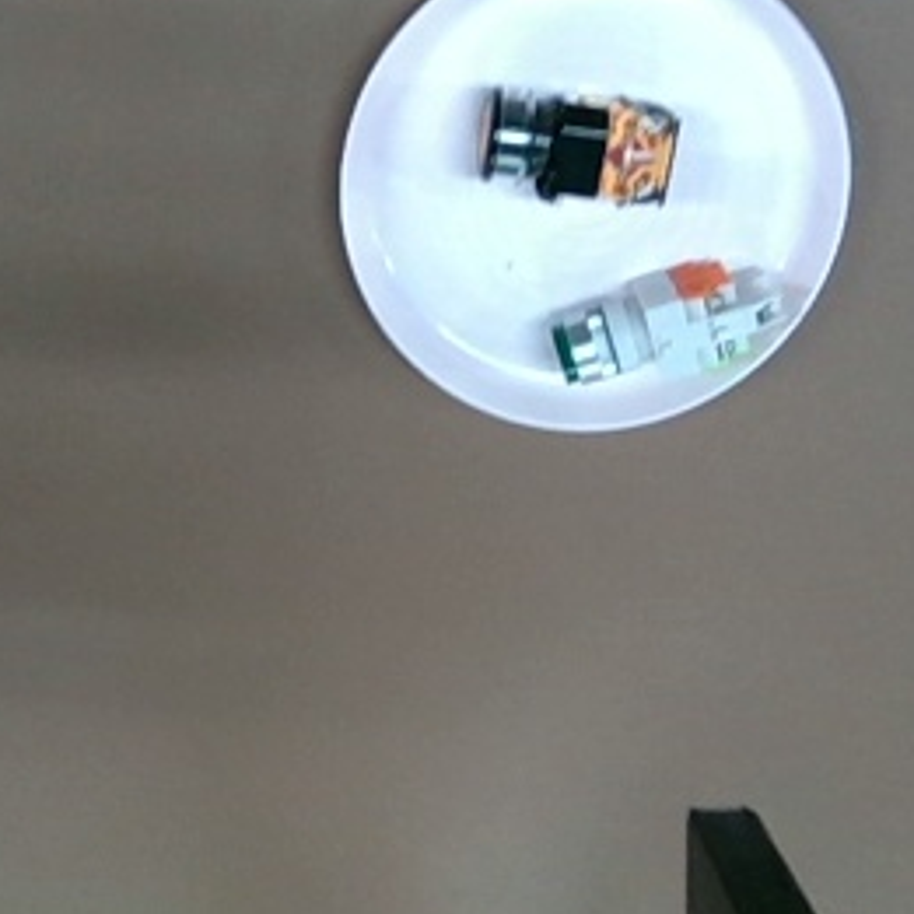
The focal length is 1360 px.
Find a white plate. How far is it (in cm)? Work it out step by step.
Position in the image: (464, 260)
Edges: (341, 182), (849, 182)
Span in pixels = 849 - 341 = 508 px
Actual span ≈ 18.6 cm
Depth = focal length × actual span / span in pixels = 1360 × 18.6 / 508 = 49.8 cm
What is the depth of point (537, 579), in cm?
56.7
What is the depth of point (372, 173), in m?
0.504
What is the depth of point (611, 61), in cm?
48.9
